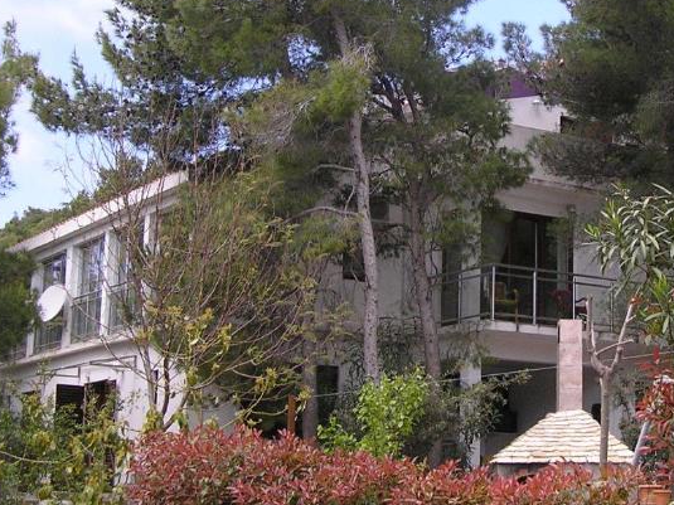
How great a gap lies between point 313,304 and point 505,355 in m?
4.82

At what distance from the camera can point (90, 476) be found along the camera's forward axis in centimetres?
1249

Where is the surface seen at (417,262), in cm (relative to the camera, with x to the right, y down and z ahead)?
(126, 16, 1936)

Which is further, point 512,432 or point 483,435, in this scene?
point 512,432

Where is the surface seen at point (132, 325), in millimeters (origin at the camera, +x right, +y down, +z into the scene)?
(-2457, 878, 15320)

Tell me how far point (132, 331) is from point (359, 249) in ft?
18.1

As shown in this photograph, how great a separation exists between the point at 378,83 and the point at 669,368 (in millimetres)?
12551

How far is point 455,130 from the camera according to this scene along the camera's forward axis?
19.3 m

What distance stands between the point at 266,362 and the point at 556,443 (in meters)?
4.74

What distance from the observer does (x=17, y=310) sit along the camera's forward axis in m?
17.3

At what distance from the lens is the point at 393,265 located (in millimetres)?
21382

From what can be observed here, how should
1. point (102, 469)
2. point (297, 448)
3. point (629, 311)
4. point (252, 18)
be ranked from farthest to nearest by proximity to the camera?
point (252, 18) → point (102, 469) → point (297, 448) → point (629, 311)

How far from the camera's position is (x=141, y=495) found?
10.8m

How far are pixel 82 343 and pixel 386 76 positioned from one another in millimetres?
7252

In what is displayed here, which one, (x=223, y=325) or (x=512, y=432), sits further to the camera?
(x=512, y=432)

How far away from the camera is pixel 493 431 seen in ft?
69.4

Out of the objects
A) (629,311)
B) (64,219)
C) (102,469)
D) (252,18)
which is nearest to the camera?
(629,311)

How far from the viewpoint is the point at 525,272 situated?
72.2 ft

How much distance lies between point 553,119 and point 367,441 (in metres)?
11.7

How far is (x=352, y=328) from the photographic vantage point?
1993cm

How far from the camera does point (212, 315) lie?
14.2 m

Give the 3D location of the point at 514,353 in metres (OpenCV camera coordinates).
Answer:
(3.03, 1.72, 21.03)

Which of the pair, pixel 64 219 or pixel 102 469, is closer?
pixel 102 469
